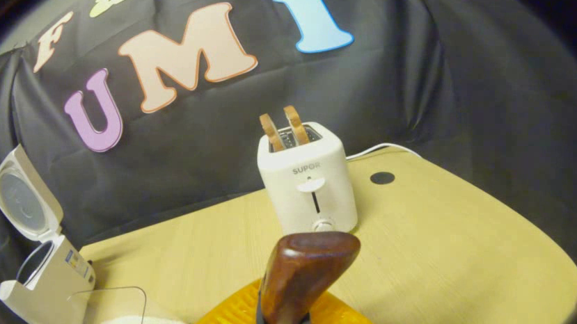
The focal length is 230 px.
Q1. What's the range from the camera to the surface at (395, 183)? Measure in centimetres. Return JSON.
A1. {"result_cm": 42.4}

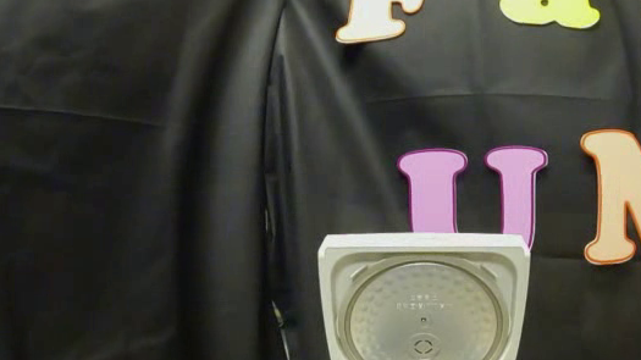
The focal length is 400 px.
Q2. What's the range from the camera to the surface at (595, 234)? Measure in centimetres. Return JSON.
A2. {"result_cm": 59.6}

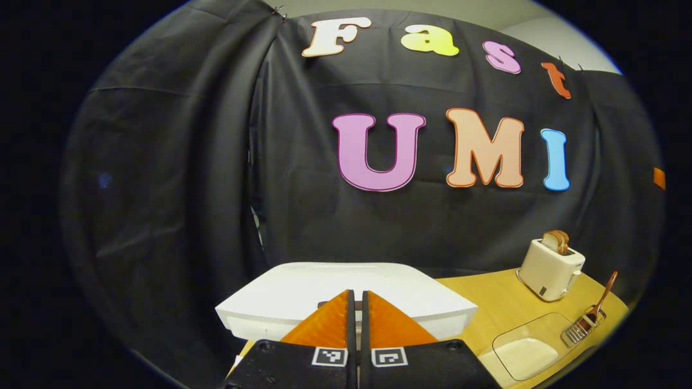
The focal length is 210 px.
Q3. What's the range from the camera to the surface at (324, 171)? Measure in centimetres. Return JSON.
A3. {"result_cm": 66.6}

